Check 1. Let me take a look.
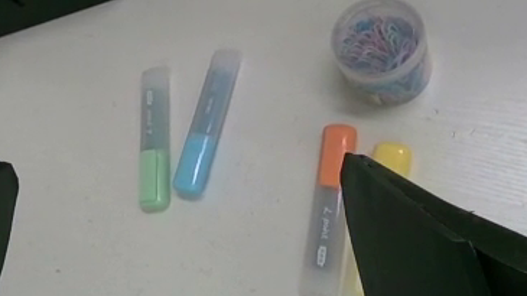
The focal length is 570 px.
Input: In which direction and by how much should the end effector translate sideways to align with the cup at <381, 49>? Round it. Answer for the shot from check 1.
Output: Right 12 cm.
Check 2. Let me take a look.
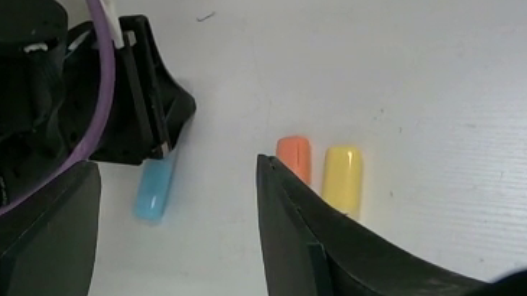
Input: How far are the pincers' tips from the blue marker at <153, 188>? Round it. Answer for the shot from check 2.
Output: Around 29 cm.
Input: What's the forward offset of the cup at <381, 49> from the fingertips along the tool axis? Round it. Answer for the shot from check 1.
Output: Around 17 cm.
